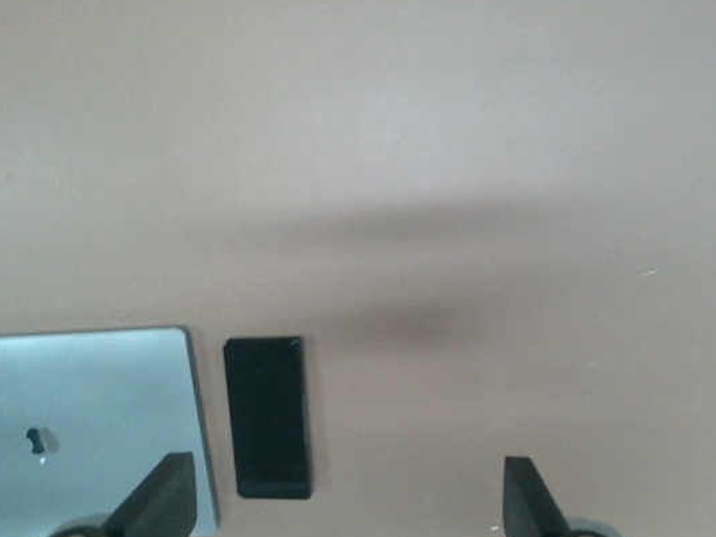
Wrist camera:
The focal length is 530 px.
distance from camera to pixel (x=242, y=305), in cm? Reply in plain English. In this image, the depth of pixel (x=242, y=305) is roughly 48.0 cm.
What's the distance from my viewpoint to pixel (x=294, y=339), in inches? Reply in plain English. Pixel (x=294, y=339) has a depth from the camera of 18.7 in.
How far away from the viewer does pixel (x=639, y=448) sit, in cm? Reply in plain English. The estimated depth of pixel (x=639, y=448) from the camera is 46.1 cm.
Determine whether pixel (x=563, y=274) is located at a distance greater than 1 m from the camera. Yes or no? no
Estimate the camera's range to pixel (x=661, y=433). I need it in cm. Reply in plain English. The estimated depth of pixel (x=661, y=433) from the camera is 45.6 cm.
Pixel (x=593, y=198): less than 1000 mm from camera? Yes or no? yes
